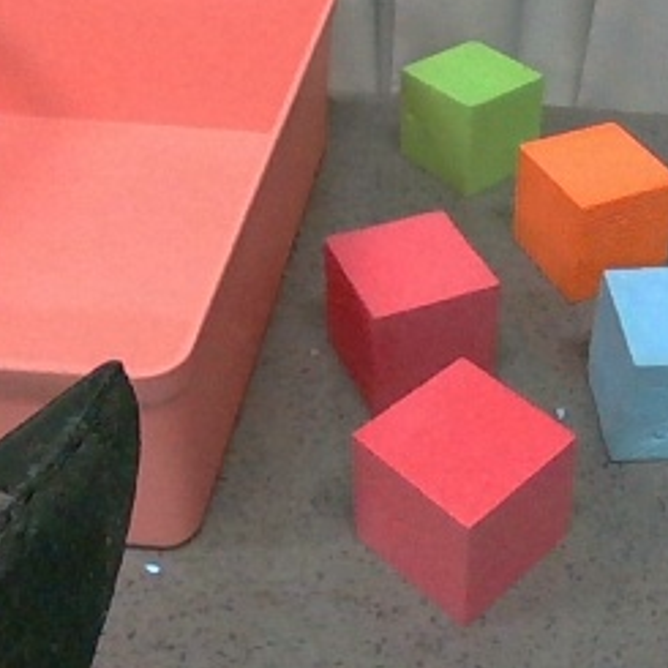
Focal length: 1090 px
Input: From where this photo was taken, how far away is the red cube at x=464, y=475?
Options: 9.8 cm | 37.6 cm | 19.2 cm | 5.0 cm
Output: 37.6 cm
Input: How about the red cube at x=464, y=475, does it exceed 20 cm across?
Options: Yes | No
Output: No
